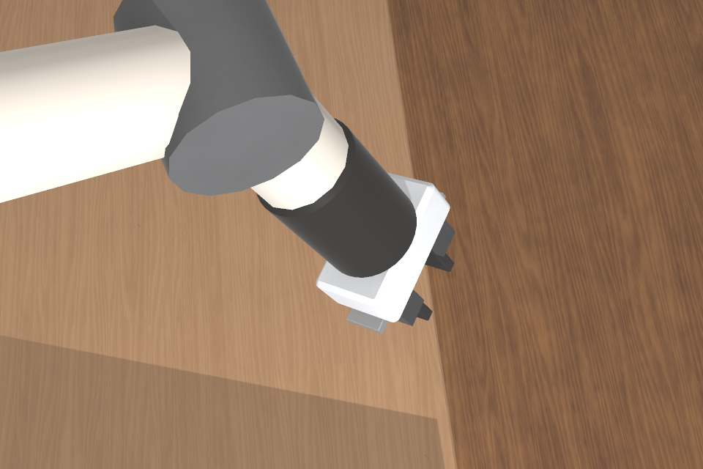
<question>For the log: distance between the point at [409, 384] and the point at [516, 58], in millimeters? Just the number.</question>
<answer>1050</answer>
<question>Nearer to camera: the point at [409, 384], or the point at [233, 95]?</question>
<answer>point at [233, 95]</answer>
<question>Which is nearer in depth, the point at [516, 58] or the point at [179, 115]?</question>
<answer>point at [179, 115]</answer>
